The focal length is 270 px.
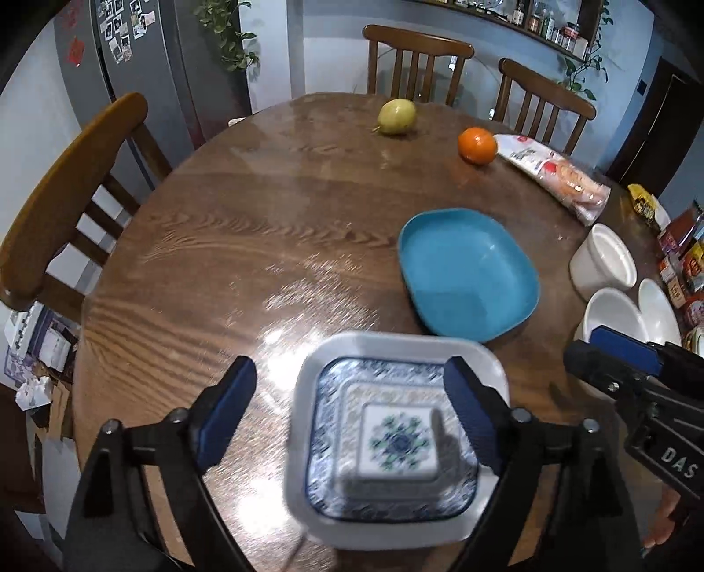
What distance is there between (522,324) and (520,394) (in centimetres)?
6.7

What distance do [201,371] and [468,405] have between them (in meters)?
0.19

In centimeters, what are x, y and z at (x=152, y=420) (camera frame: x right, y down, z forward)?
(-16.6, 11.0, 15.6)

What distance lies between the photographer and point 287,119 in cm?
39.2

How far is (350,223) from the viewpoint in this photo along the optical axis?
0.27 metres

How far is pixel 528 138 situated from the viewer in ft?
1.27

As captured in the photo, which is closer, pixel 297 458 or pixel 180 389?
pixel 297 458

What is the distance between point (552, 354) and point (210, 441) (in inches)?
10.70

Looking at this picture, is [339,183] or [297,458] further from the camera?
[339,183]

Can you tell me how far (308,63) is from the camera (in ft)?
3.26

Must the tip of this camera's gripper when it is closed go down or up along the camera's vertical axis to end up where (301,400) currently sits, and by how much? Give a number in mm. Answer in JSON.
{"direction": "down", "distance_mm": 41}

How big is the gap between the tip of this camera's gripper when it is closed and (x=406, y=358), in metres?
0.07

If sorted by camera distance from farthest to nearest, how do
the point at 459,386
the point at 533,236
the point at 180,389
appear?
the point at 533,236, the point at 180,389, the point at 459,386

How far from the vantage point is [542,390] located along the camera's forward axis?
18.4 centimetres

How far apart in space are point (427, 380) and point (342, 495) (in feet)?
0.33

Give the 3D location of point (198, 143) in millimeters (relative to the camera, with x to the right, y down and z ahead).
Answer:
(-648, -605, 871)

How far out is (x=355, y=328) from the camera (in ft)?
0.69

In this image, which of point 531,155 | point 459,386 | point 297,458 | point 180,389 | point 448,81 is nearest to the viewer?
point 459,386

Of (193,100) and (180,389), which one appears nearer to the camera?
(180,389)

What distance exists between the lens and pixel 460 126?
41.4cm

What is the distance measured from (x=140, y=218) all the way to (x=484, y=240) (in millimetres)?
422

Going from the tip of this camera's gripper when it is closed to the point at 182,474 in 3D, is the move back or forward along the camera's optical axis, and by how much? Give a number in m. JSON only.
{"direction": "back", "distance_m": 0.084}

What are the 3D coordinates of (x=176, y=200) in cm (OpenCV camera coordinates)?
(-23.1, -11.4, 28.3)

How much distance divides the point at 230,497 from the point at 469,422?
17.5 cm

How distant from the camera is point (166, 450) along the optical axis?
53 mm

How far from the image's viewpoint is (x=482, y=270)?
0.789 ft

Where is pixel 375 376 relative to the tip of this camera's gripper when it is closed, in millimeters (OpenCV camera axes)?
(15, 27, 51)
